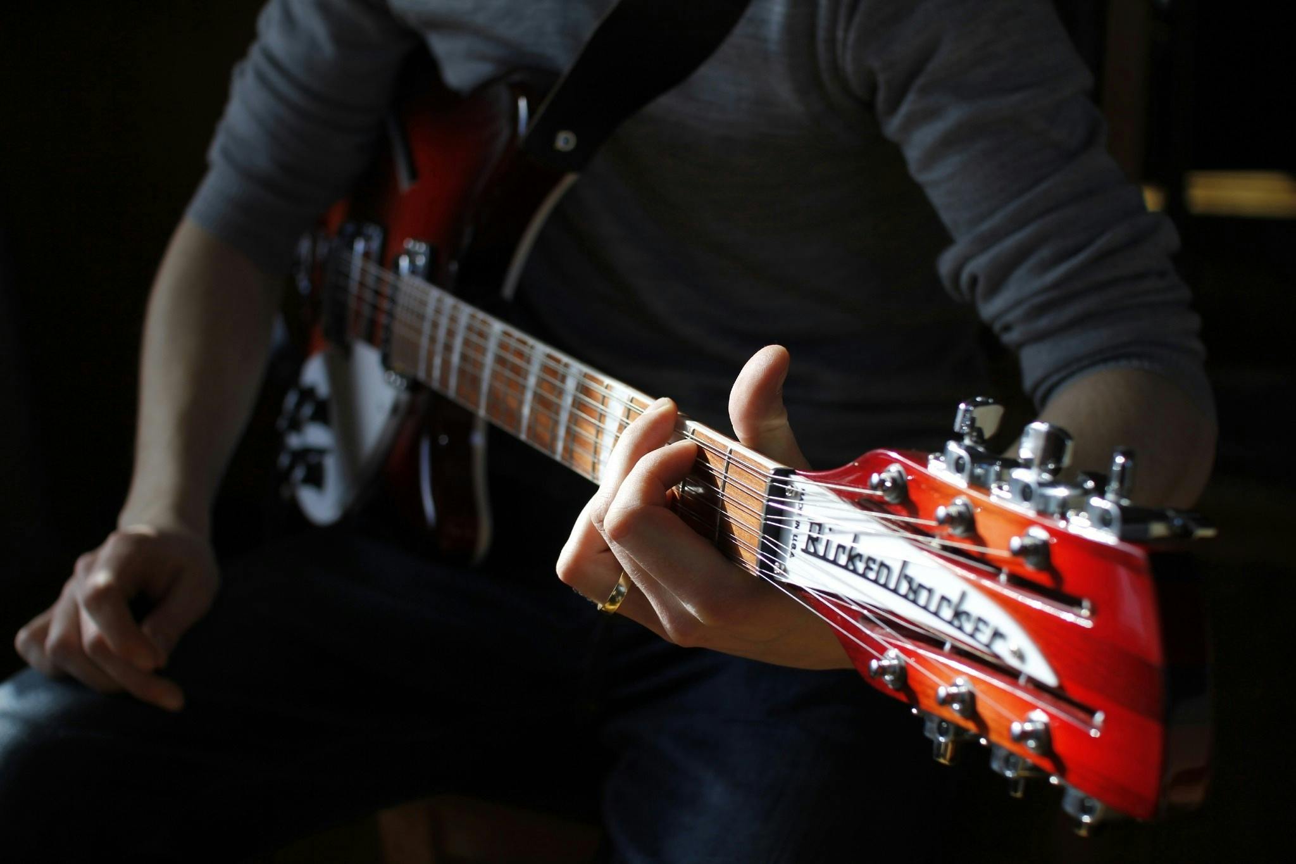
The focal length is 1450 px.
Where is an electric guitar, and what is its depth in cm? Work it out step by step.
Position in the image: (844, 540)
Opposite edges: (306, 256), (1207, 715)
Span in pixels = sqrt((1207 - 306)**2 + (715 - 256)**2) = 1011 px
Real span ~ 44.2 cm
Distance from the camera = focal length * real span / span in pixels = 1450 * 44.2 / 1011 = 63.4 cm
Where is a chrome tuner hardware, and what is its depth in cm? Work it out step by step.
Position in the image: (1043, 470)
Opposite edges: (1041, 423), (1045, 513)
Span in pixels = sqrt((1045 - 1041)**2 + (513 - 423)**2) = 90 px
Real span ~ 3.6 cm
Distance from the camera = focal length * real span / span in pixels = 1450 * 3.6 / 90 = 58.0 cm
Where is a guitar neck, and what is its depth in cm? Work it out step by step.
Position in the image: (550, 398)
Opposite edges: (343, 285), (764, 514)
Span in pixels = sqrt((764 - 343)**2 + (514 - 285)**2) = 479 px
Real span ~ 28.9 cm
Distance from the camera = focal length * real span / span in pixels = 1450 * 28.9 / 479 = 87.5 cm
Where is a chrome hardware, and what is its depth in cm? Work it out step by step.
Position in the image: (972, 444)
Opposite edges: (963, 483), (983, 397)
Span in pixels = sqrt((983 - 963)**2 + (483 - 397)**2) = 88 px
Real span ~ 3.7 cm
Distance from the camera = focal length * real span / span in pixels = 1450 * 3.7 / 88 = 61.0 cm
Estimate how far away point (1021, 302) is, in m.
0.816
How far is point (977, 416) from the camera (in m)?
0.611
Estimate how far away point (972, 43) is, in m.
0.810
